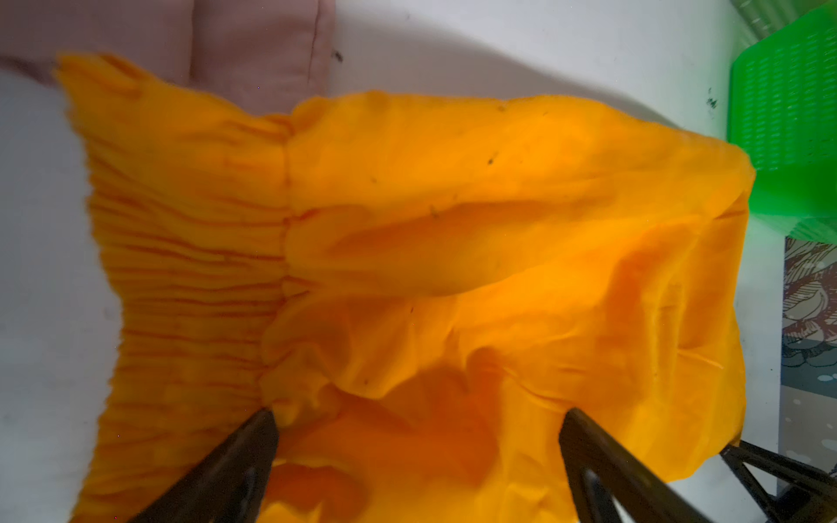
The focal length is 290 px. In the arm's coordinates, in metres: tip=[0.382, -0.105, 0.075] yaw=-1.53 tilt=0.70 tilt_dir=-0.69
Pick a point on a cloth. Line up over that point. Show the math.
Cloth: at (251, 51)
Going straight down, the gripper lands at: (352, 367)
Error right in the image: about -0.047 m
Error up in the image: about 0.126 m
Image right, in the arm's axes = (cos(yaw), sin(yaw)) = (cos(-1.53), sin(-1.53)) = (0.041, -0.999)
Image up, in the arm's axes = (-sin(yaw), cos(yaw)) = (0.999, 0.041)
Move = error right * image right + error up * image up = -0.047 * (0.041, -0.999) + 0.126 * (0.999, 0.041) = (0.124, 0.052) m
New position = tip + move = (0.382, -0.105) + (0.124, 0.052) = (0.506, -0.053) m
Distance to move = sqrt(0.124^2 + 0.052^2) = 0.134 m
Lined up already (within 0.02 m)? 0.134 >= 0.02, so no
